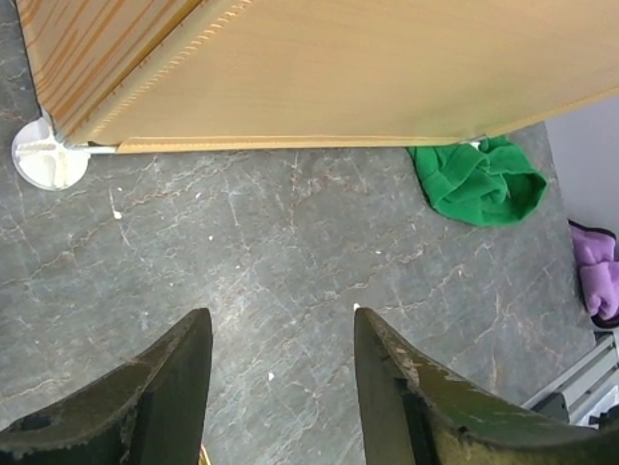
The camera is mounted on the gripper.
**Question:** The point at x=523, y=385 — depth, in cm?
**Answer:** approx. 55.6 cm

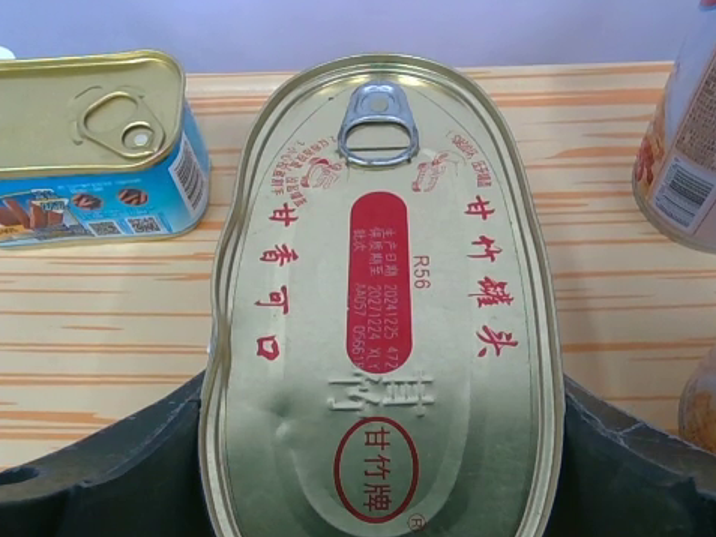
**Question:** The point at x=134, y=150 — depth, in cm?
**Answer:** approx. 20.6 cm

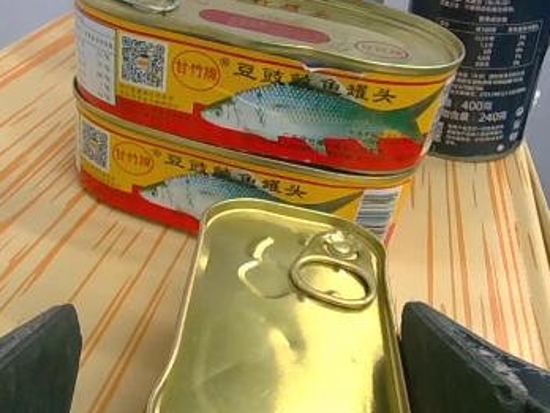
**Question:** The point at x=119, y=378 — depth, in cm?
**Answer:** approx. 17.6 cm

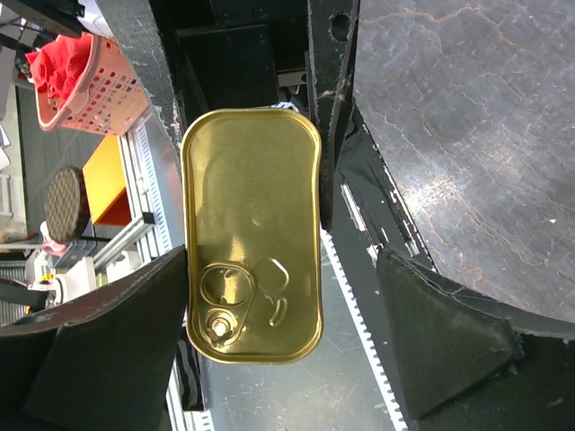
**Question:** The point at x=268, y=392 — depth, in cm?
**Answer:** approx. 54.6 cm

